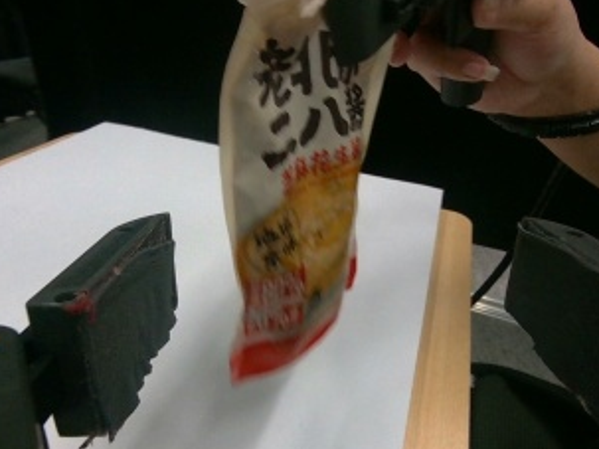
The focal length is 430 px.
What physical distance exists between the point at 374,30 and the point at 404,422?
220 mm

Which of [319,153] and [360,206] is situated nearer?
[319,153]

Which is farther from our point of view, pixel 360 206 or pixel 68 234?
pixel 360 206

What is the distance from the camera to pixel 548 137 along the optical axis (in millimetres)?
285

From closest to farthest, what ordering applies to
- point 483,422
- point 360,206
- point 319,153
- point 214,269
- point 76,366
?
point 76,366
point 319,153
point 483,422
point 214,269
point 360,206

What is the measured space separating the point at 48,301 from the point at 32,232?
0.388 m

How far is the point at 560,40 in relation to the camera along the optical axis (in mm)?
222

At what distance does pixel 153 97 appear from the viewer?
1323mm

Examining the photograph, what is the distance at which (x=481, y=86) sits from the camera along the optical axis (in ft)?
0.806

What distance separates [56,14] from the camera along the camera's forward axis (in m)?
1.278

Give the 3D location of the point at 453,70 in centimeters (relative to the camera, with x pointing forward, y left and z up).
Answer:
(22.4, -8.1, 8.1)

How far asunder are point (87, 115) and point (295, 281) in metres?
1.523

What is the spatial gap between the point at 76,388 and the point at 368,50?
0.419 feet

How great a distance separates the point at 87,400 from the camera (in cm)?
7.3

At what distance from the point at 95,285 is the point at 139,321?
0.053ft

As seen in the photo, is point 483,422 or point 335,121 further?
point 483,422

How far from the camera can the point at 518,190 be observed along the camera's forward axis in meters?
1.106

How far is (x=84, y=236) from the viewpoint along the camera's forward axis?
400 mm

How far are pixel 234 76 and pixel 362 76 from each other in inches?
2.13

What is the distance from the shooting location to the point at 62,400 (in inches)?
2.89

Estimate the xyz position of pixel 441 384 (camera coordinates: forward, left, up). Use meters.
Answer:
(0.307, -0.103, -0.116)

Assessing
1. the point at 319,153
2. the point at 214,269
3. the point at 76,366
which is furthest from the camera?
the point at 214,269

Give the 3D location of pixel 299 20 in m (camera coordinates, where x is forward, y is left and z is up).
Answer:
(0.126, 0.000, 0.060)
